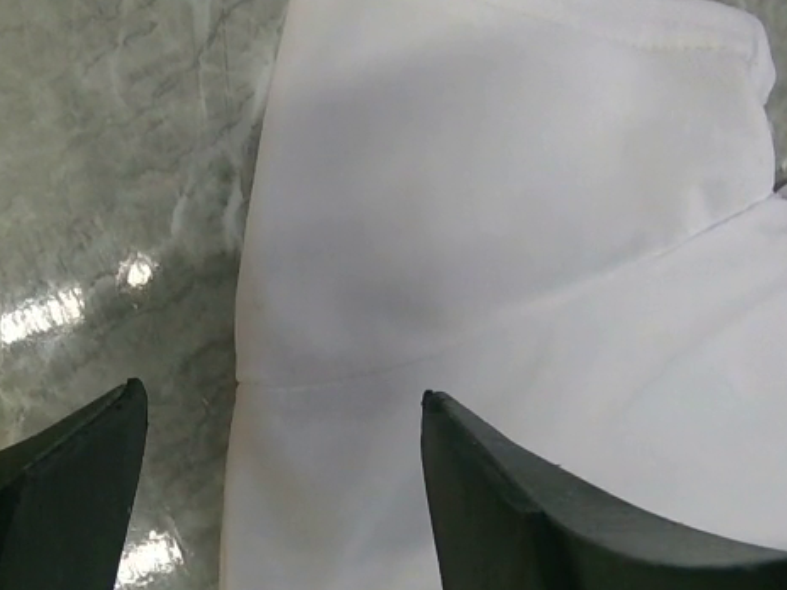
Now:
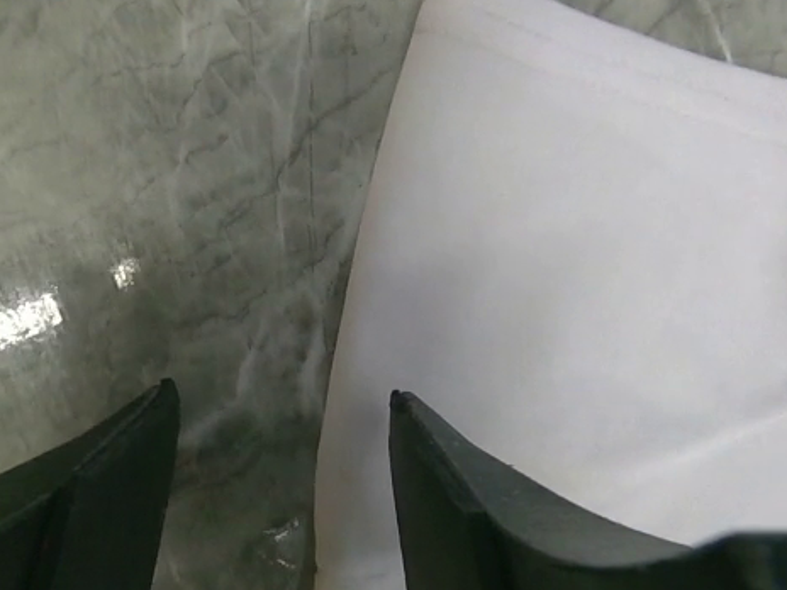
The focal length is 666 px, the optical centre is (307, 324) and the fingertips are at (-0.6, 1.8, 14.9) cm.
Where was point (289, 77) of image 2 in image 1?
out of view
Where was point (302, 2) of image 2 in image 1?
out of view
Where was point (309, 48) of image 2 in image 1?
out of view
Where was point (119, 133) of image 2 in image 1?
[70, 20]
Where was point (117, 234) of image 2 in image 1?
[71, 102]
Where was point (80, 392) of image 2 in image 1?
[45, 231]
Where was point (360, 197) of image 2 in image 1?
[267, 73]
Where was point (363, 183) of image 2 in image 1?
[269, 62]
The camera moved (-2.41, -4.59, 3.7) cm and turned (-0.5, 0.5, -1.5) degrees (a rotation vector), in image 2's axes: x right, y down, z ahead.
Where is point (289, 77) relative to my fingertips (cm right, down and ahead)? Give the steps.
Match in image 1: out of view, so can't triangulate
Estimated depth ≈ 14.9 cm
Right of the camera = (x - centre x) · depth / focal length = (289 - 307) · 14.9 / 666 = -0.4 cm
Down from the camera = (y - centre y) · depth / focal length = (77 - 324) · 14.9 / 666 = -5.5 cm
From the fingertips = (right, down, depth) - fingertips = (-0.4, -5.5, 14.9) - (-0.6, 1.8, 14.9) = (0.2, -7.3, 0.0) cm
Would closing now pinch that exact spot? no
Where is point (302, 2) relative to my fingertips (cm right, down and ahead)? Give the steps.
Match in image 1: out of view, so can't triangulate
Estimated depth ≈ 14.8 cm
Right of the camera = (x - centre x) · depth / focal length = (302 - 307) · 14.8 / 666 = -0.1 cm
Down from the camera = (y - centre y) · depth / focal length = (2 - 324) · 14.8 / 666 = -7.2 cm
From the fingertips = (right, down, depth) - fingertips = (-0.1, -7.2, 14.8) - (-0.6, 1.8, 14.9) = (0.5, -9.0, -0.1) cm
Would closing now pinch that exact spot? no
